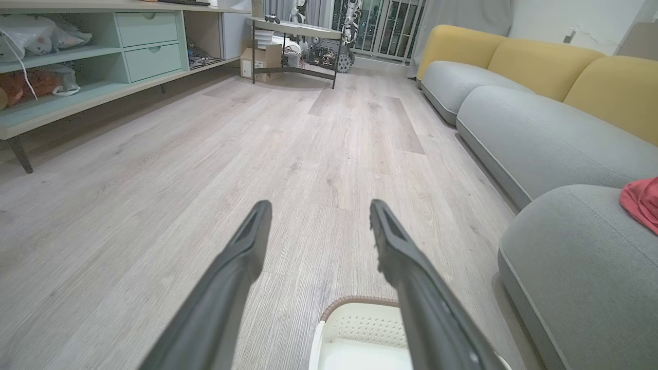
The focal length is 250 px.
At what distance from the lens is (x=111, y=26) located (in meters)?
1.018

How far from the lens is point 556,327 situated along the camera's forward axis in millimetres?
455

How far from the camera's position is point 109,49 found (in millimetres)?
1045

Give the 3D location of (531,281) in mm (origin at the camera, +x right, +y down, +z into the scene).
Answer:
(457, 234, 539)

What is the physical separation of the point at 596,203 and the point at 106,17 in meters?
1.721

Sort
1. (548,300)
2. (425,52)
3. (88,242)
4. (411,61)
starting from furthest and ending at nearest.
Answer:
(411,61) → (425,52) → (88,242) → (548,300)

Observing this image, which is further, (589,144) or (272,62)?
(272,62)

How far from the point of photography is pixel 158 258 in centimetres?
64.2

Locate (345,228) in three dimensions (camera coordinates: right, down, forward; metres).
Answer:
(0.062, 0.169, 0.824)

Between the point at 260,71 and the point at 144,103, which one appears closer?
the point at 144,103

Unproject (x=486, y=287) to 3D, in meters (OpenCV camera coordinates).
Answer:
(0.453, 0.315, 0.697)

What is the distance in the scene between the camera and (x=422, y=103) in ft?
7.970

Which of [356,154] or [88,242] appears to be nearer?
[88,242]

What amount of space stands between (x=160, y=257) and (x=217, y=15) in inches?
72.07

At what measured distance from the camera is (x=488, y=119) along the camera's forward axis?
4.420ft

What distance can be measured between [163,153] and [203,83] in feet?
3.831

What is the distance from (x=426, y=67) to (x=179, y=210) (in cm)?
296.3

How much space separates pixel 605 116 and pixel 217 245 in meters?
2.006

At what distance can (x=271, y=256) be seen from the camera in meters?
0.693

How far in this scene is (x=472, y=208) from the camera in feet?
3.351

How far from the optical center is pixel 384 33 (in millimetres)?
3724

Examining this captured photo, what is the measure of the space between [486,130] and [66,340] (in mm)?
1733

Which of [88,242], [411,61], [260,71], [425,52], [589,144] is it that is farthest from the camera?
[411,61]
